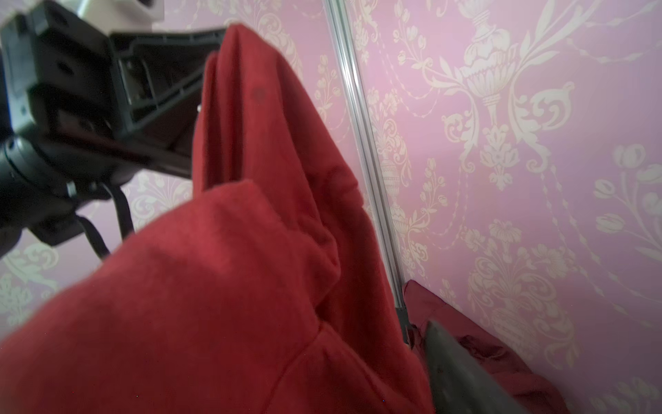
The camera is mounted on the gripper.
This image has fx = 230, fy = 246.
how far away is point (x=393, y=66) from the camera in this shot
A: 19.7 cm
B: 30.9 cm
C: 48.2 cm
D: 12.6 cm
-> C
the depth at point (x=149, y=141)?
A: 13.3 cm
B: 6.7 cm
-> A
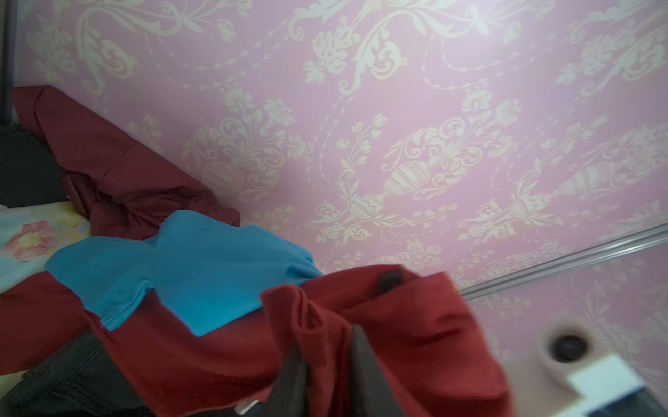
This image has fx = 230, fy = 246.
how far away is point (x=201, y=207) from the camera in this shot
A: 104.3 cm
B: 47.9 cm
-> B
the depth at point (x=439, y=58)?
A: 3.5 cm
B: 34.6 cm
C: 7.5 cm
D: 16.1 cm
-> B
